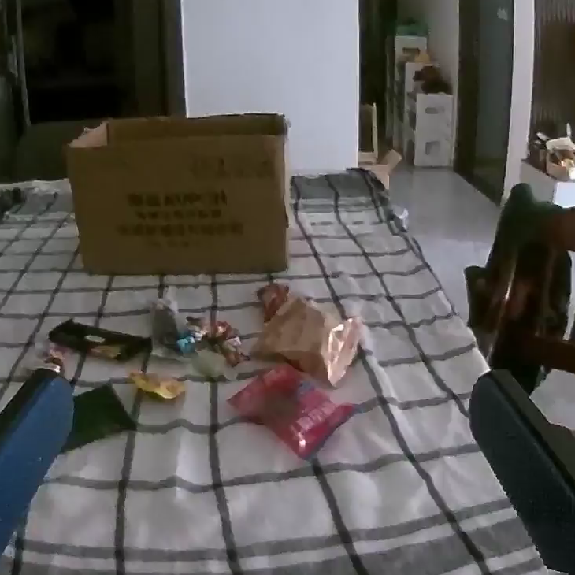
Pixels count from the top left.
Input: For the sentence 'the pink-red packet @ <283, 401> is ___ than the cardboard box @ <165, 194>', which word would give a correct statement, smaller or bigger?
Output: Smaller.
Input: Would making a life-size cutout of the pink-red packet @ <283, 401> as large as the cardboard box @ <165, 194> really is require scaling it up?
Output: Yes.
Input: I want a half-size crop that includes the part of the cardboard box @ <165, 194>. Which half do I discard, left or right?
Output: Right.
